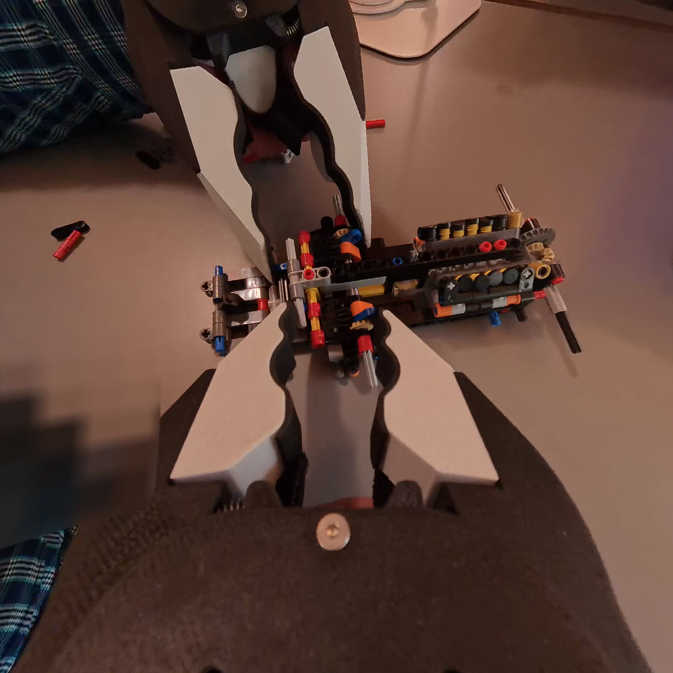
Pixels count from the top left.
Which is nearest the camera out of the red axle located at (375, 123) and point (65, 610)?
point (65, 610)

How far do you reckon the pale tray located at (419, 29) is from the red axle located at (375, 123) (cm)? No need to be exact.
approximately 17 centimetres

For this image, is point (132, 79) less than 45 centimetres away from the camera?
yes

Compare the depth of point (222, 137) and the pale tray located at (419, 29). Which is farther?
the pale tray located at (419, 29)

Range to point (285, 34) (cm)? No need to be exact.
approximately 13 centimetres

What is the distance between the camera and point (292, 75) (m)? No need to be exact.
approximately 0.14 metres

